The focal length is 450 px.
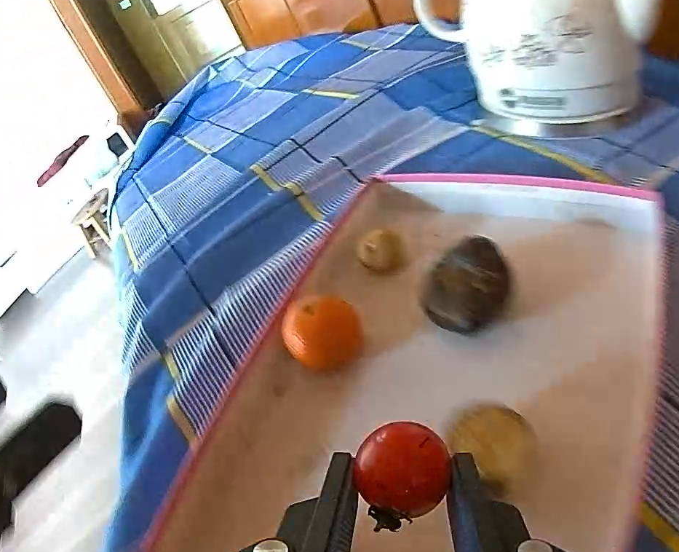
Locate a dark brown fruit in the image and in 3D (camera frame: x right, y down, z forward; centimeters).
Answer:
(467, 284), at (6.0, 0.3, 20.4)

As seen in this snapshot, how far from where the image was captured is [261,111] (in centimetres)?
63.1

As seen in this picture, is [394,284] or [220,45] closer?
[394,284]

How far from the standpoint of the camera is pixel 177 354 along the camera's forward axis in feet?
1.00

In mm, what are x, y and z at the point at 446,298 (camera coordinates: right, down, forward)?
(51, 11, 210)

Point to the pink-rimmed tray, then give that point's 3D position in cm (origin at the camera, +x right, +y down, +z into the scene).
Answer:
(556,363), at (10.0, 3.8, 18.6)

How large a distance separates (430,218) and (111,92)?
8.482 ft

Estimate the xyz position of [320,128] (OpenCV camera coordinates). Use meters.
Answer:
(-0.022, -0.152, 0.446)

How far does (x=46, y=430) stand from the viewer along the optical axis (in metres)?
0.12

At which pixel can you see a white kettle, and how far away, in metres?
[546,28], 0.259 metres

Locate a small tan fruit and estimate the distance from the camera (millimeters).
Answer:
(378,248), 259 millimeters

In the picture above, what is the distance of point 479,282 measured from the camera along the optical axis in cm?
20.0

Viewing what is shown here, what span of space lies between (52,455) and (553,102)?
366 mm

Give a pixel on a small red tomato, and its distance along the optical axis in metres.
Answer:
[402,477], 0.099 metres

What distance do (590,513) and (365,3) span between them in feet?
2.87

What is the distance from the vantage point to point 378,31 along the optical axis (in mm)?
696

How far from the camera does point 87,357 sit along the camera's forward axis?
1448 mm

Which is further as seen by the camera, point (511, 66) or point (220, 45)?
point (220, 45)

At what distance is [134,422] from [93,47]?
8.391 ft

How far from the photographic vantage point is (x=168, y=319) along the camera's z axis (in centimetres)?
32.0

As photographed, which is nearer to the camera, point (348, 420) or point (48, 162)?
point (348, 420)

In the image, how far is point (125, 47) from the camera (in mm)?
3366
